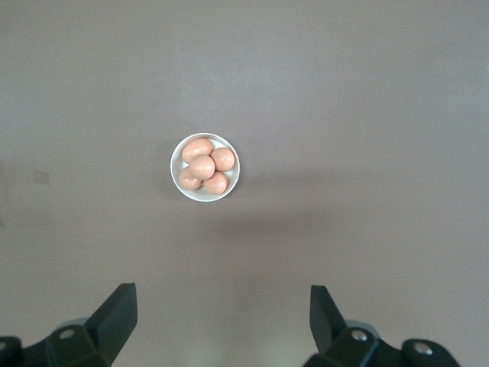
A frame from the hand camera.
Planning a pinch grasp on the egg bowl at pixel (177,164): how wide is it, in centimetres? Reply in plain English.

The real width of the egg bowl at pixel (177,164) is roughly 12.1 cm.

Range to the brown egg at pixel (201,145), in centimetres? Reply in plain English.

By my estimate, the brown egg at pixel (201,145) is 51.3 cm from the camera.

